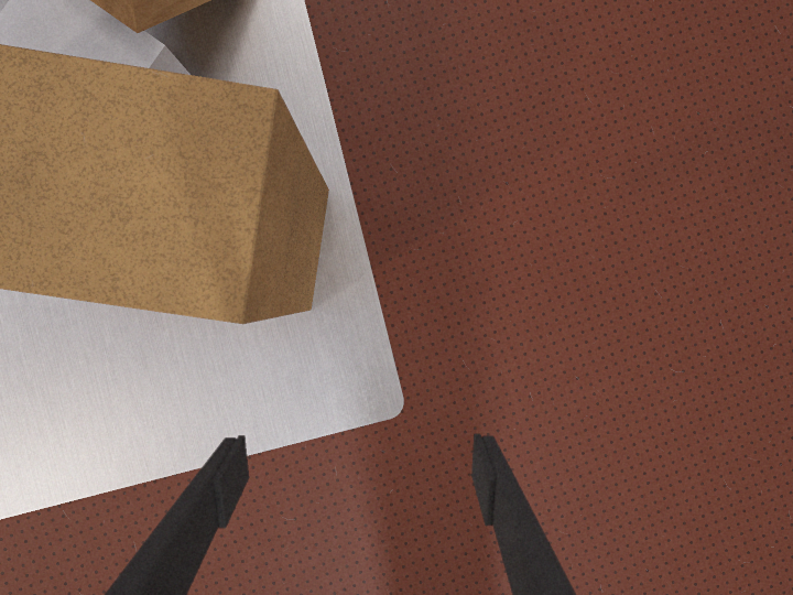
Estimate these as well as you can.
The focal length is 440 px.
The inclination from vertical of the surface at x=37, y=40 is 90 degrees.
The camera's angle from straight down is 2 degrees.
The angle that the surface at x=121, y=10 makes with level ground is 57 degrees.
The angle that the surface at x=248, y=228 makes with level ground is 1 degree.
